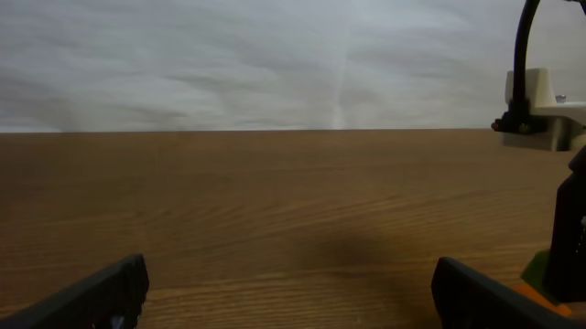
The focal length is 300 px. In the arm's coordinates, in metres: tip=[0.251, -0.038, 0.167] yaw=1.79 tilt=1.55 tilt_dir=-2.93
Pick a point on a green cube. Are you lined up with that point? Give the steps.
Green cube: pixel (537, 268)
Where the gripper would land if lowered vertically: below the image
Offset right in the image: about 0.181 m
Offset up in the image: about 0.094 m
Image right, in the arm's axes = (cos(yaw), sin(yaw)) = (cos(1.79), sin(1.79)) = (-0.217, 0.976)
Image up, in the arm's axes = (-sin(yaw), cos(yaw)) = (-0.976, -0.217)
Move = offset right * image right + offset up * image up = 0.181 * (-0.217, 0.976) + 0.094 * (-0.976, -0.217) = (-0.131, 0.156) m
Goal = tip + move = (0.251, -0.038) + (-0.131, 0.156) = (0.120, 0.118) m
Length of the move = sqrt((-0.131)^2 + 0.156^2) = 0.204 m
Lined up (within 0.02 m)? 0.204 >= 0.02, so no
